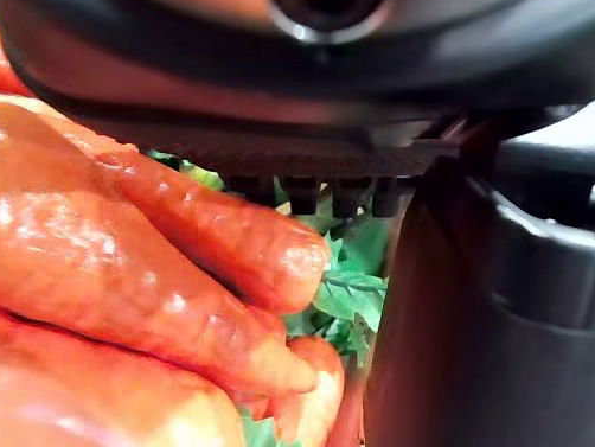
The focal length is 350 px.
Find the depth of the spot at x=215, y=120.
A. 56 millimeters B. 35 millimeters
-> A
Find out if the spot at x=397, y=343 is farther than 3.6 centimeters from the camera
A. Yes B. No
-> A
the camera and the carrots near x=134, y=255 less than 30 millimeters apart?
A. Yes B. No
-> B
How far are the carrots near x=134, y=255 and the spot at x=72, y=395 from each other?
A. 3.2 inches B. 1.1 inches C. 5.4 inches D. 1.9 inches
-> B
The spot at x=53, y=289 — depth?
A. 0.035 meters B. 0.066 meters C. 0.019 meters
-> B
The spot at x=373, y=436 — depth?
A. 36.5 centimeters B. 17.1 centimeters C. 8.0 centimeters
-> C
